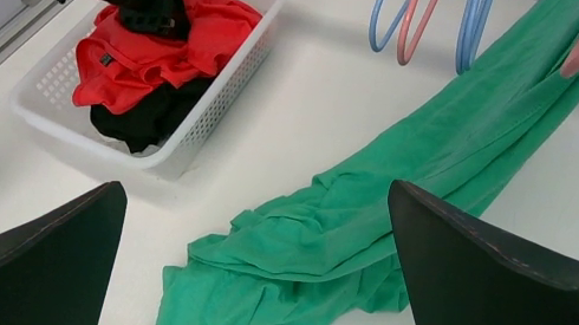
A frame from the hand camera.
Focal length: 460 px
Query: Teleop check — nudging the hand 50 mm forward, would it still be short of the green cloth at column 306, row 258? True or false?
Result: True.
Query: Is the green cloth at column 306, row 258 left or right of the robot hand? Tell me briefly.
Result: Looks like right.
